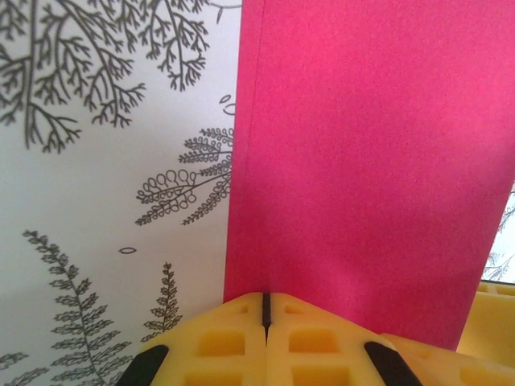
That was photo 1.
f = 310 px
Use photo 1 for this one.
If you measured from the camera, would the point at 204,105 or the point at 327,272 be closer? point at 204,105
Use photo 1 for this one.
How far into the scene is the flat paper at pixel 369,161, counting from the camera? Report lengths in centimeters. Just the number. 8.5
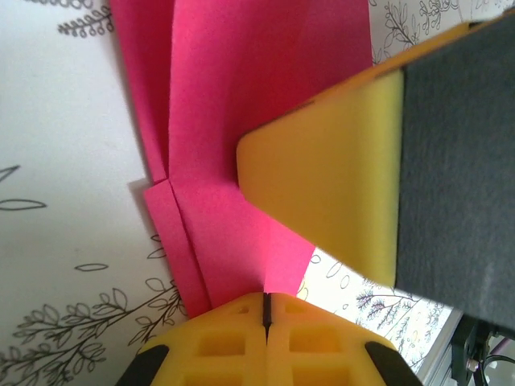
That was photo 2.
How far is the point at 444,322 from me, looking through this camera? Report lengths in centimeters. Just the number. 24.7
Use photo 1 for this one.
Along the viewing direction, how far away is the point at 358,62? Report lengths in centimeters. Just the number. 7.6
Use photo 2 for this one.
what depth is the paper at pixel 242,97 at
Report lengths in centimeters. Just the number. 7.8
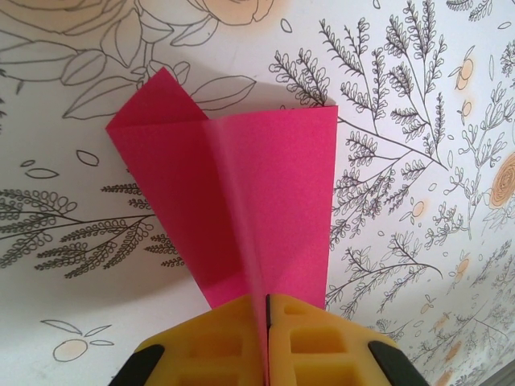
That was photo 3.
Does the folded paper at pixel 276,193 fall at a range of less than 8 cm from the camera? no
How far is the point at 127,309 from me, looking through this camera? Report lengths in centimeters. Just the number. 9.6
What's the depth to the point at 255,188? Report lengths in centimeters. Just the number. 10.3
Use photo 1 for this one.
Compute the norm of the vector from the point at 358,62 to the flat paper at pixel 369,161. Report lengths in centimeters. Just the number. 2.6
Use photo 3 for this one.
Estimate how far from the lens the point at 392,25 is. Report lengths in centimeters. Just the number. 11.2
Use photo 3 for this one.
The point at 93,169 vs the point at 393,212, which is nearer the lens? point at 93,169
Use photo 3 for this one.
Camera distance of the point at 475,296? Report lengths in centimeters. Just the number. 25.6
